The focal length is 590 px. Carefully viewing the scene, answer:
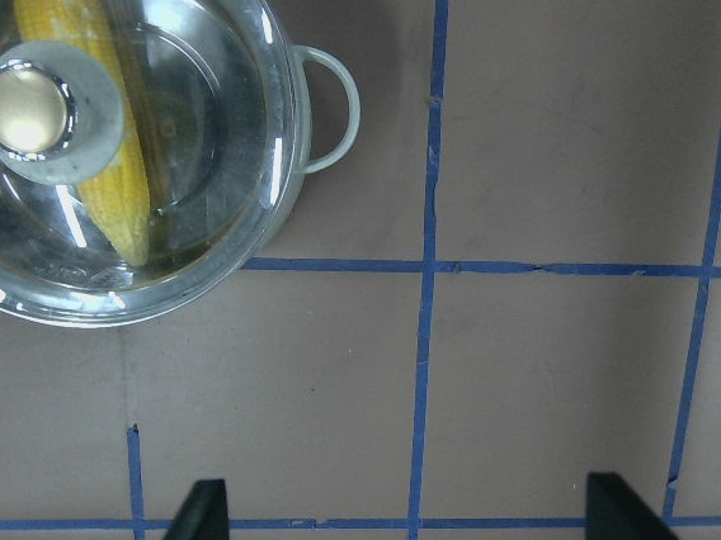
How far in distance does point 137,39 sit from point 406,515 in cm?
43.9

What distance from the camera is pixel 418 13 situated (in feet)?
1.435

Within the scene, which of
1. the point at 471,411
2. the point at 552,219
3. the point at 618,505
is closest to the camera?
the point at 618,505

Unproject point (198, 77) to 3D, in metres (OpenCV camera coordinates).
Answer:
(-0.111, -0.132, 0.404)

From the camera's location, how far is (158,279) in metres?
0.351

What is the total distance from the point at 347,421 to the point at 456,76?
295 mm

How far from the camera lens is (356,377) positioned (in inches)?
19.46

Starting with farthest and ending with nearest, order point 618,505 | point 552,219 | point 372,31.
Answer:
point 552,219, point 372,31, point 618,505

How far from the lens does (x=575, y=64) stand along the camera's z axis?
449 millimetres

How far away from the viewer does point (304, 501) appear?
20.31 inches

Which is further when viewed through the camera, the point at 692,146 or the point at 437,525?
the point at 437,525

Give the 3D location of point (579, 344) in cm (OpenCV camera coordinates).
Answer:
(18.6, 6.3, 49.6)

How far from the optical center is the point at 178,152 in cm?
41.8

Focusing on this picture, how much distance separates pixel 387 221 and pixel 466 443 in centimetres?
20.7

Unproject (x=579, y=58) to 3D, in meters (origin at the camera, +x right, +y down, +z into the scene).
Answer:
(0.168, -0.162, 0.449)

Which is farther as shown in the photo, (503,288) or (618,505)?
(503,288)

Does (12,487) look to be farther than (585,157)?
Yes

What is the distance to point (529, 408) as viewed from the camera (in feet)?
1.661

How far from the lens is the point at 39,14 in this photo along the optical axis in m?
0.342

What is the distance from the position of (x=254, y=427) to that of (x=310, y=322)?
0.105m

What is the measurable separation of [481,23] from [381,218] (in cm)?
16.5

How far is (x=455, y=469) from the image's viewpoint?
516 millimetres

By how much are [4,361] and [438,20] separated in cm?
43.9
